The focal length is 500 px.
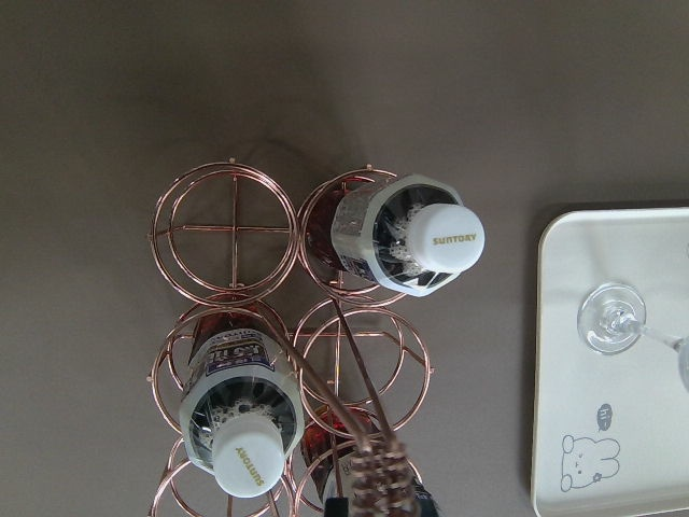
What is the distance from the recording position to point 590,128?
0.44 meters

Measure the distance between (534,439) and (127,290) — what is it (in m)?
0.39

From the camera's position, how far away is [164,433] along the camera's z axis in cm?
42.4

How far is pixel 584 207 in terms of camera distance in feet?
1.48

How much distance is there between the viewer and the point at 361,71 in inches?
15.96

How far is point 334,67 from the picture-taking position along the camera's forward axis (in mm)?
402

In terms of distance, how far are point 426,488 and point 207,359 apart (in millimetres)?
290

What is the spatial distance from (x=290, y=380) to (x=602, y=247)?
336 mm

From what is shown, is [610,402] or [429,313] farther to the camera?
[610,402]

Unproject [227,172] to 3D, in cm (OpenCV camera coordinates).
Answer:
(-9.3, -7.0, 39.6)

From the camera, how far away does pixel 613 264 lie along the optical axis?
463 mm

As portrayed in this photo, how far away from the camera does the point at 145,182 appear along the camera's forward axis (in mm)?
393

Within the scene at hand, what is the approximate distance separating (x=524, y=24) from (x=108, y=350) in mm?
438

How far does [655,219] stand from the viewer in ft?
1.51

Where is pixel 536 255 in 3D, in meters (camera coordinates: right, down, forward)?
(0.173, -0.005, 0.452)

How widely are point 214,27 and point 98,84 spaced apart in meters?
0.10

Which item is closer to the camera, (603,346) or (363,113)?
(363,113)

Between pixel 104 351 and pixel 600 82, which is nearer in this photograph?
pixel 104 351

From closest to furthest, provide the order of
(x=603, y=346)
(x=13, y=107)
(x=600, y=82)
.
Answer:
1. (x=13, y=107)
2. (x=600, y=82)
3. (x=603, y=346)

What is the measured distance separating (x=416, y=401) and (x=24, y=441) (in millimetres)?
331

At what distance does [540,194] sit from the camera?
0.44 metres

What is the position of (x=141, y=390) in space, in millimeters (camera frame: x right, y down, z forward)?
(-169, 107, 416)

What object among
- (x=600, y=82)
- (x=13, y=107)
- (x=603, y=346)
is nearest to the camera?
(x=13, y=107)
